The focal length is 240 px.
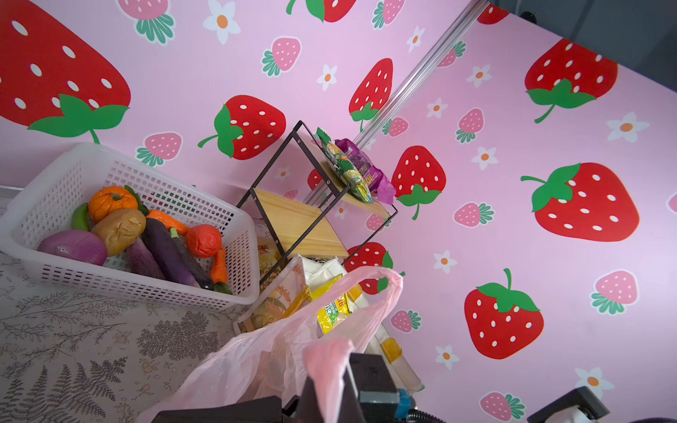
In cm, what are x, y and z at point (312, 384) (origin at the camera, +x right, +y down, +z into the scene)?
(-0.5, 4.6, 7.2)

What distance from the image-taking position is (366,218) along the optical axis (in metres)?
0.854

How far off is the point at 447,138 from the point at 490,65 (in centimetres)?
21.1

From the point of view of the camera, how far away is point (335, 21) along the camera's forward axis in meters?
0.528

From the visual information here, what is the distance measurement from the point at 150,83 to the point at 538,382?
1.045m

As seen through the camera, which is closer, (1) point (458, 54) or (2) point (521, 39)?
(2) point (521, 39)

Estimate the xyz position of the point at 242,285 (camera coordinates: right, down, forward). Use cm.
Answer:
(-18.5, 12.7, 50.7)

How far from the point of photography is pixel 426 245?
73.8 cm

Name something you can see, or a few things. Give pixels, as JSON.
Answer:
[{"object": "pink film", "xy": [325, 366]}]

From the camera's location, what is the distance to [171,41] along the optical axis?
40.3 centimetres

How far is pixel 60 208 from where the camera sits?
38.4 centimetres

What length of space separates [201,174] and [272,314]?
0.390 metres

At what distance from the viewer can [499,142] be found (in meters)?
0.653

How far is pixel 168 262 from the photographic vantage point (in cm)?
45.0

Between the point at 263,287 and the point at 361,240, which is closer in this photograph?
the point at 263,287

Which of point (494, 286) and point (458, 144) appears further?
point (458, 144)

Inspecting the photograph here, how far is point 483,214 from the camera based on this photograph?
26.05 inches

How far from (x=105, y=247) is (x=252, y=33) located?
44.2cm
